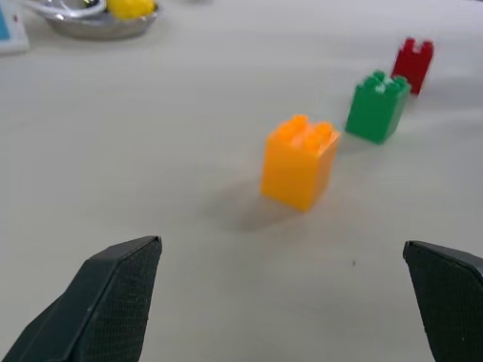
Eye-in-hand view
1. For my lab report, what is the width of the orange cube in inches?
1.5
